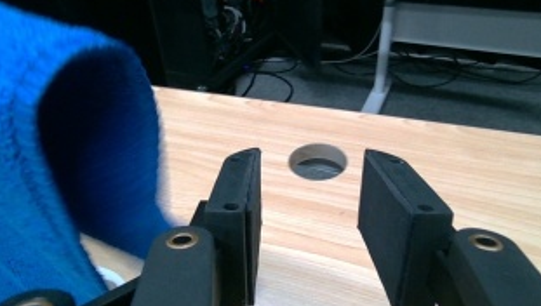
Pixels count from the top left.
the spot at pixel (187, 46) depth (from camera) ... 152.0 cm
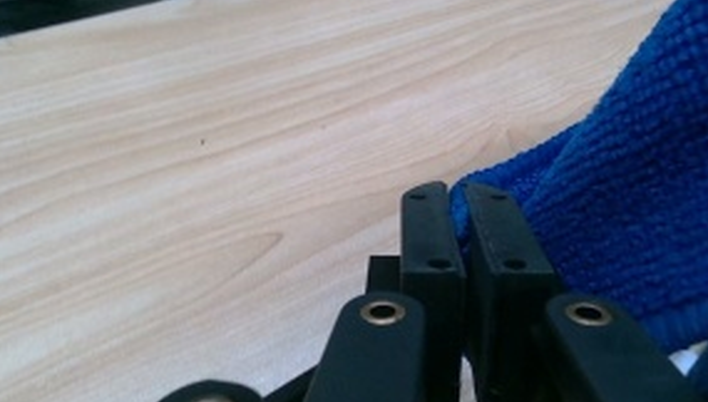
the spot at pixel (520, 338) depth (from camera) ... 7.7 cm
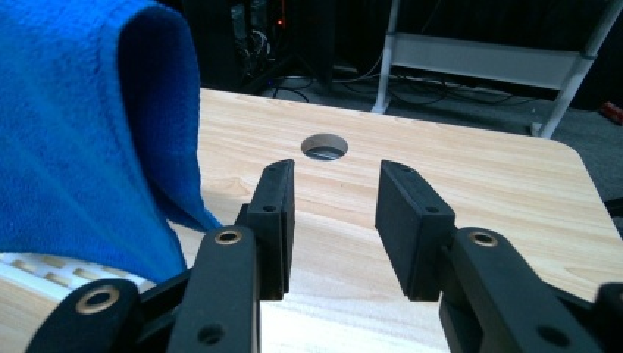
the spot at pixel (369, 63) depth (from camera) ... 187.7 cm
